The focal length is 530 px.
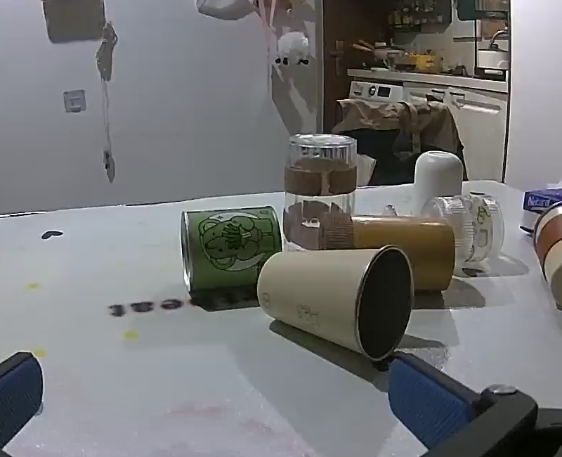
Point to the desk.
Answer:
(76, 285)

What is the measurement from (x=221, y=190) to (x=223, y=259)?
979 mm

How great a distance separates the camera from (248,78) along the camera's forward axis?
53.22 inches

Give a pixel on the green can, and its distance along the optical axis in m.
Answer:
[232,247], 0.450 m

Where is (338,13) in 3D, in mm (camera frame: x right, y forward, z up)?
(436, 3466, 1500)

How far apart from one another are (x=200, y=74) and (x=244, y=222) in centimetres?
95.4

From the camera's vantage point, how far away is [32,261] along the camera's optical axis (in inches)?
21.18

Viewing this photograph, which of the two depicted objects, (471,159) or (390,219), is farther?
(471,159)

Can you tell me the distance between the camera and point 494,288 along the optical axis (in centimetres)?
49.1

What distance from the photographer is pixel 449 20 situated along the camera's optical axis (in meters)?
3.030

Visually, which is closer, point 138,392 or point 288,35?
point 138,392

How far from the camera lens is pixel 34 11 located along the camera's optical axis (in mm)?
1121

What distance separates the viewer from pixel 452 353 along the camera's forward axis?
380mm

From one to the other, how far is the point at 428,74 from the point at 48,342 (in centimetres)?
267.6

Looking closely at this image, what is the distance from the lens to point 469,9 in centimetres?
282.9

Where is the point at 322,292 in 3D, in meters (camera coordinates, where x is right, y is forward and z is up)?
(0.029, 0.364, -0.045)

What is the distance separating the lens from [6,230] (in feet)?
2.080

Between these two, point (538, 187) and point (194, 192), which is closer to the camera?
point (194, 192)

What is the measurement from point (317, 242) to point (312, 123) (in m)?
0.977
